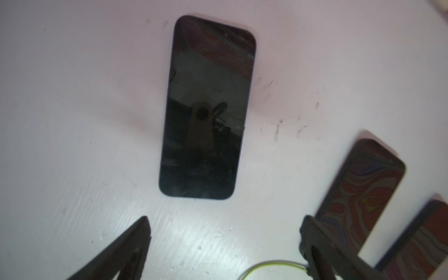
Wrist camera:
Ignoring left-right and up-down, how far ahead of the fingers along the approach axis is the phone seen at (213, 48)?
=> 8.9 centimeters
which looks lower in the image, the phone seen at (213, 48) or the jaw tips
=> the jaw tips
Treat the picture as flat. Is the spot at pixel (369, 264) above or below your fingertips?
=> below
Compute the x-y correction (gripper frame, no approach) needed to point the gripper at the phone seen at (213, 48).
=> left 0.9 centimeters, then up 9.2 centimeters
